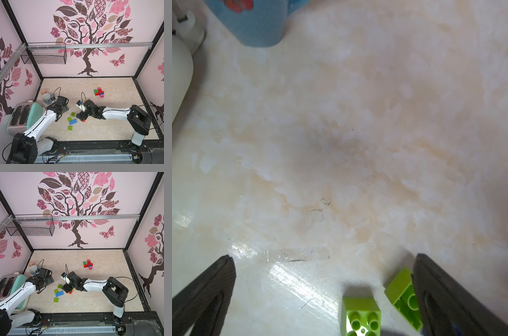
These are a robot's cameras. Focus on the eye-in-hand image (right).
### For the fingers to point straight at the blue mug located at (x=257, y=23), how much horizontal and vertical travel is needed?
Left: 5 centimetres and up: 11 centimetres.

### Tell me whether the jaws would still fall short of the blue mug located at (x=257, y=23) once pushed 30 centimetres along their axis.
No.

